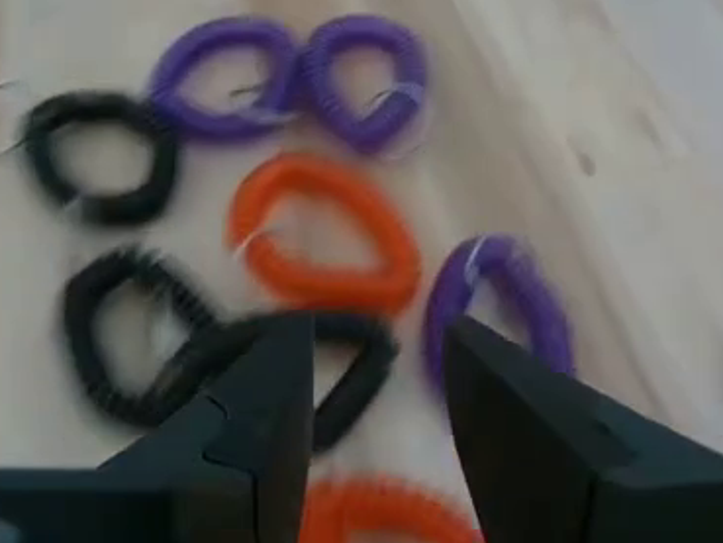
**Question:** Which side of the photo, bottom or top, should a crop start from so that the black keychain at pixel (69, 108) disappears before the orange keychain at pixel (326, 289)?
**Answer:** top

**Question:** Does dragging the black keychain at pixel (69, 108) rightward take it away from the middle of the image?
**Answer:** no

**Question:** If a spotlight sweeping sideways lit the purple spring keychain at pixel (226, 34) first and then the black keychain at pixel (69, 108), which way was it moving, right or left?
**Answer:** left

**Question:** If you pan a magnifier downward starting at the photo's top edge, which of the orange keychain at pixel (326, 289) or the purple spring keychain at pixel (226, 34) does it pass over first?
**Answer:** the purple spring keychain

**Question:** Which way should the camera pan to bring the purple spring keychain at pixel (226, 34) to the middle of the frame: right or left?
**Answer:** left

